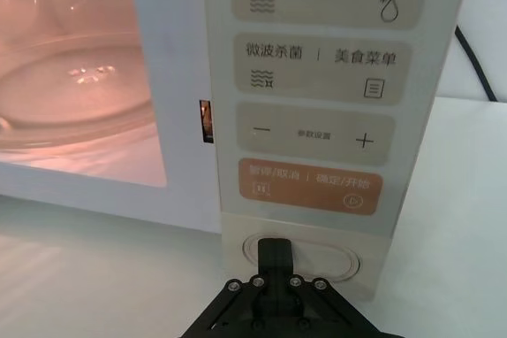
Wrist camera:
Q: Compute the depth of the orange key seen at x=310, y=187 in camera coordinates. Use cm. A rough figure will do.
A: 15 cm, roughly.
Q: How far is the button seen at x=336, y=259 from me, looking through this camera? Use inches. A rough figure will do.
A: 7 in.
